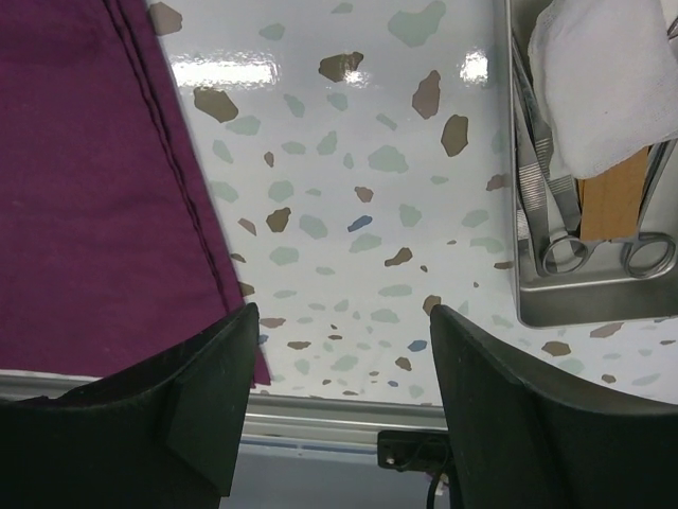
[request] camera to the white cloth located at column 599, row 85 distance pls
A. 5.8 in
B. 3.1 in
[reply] A.
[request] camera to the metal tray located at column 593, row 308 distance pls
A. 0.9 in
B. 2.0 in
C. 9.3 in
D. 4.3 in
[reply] C.
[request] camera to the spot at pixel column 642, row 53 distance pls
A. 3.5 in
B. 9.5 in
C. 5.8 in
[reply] C.
